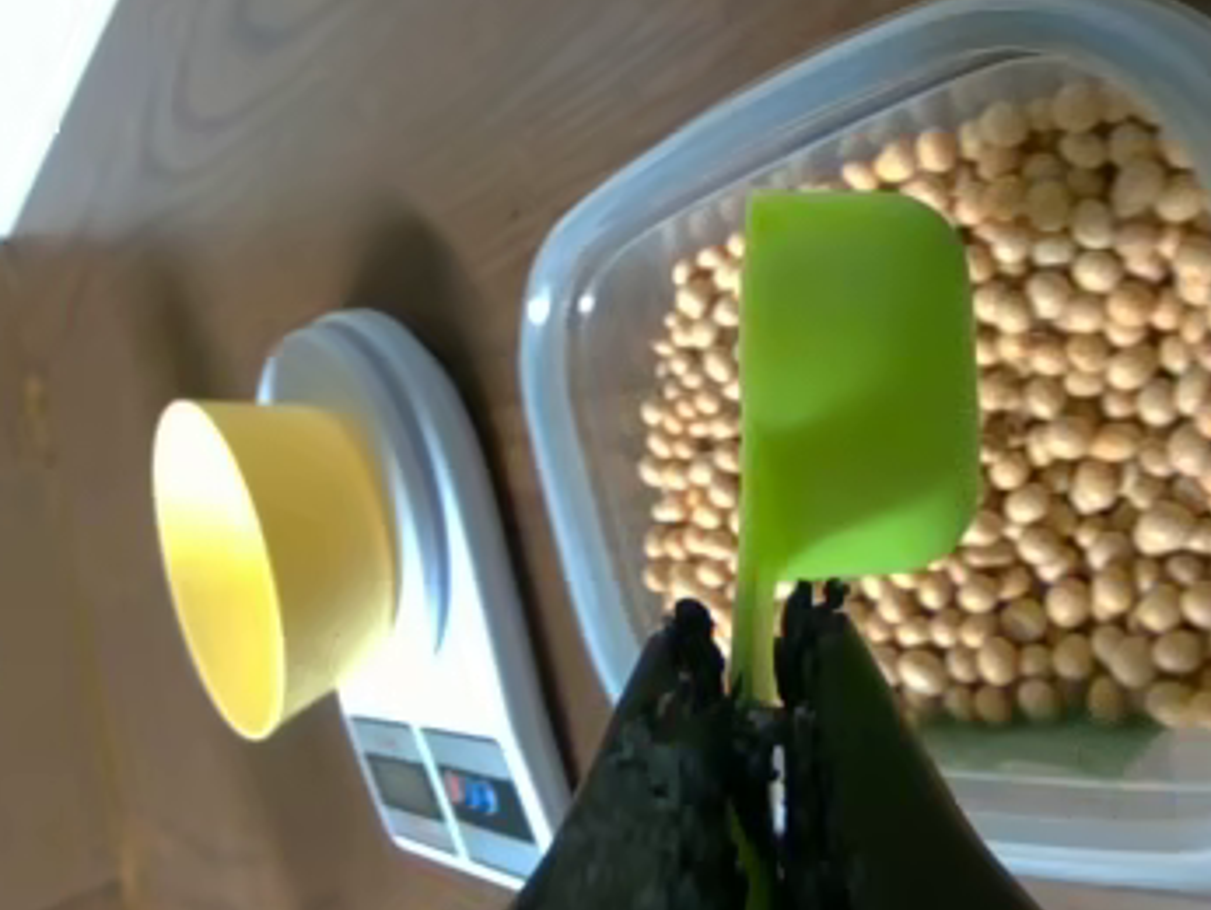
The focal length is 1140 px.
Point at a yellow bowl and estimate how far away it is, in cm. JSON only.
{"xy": [278, 526], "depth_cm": 35.3}
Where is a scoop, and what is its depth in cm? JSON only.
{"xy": [859, 383], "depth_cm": 11.2}
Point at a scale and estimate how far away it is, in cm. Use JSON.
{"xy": [439, 698], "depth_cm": 41.6}
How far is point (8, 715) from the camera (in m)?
1.002
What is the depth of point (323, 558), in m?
0.364
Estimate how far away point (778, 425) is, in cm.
11.3
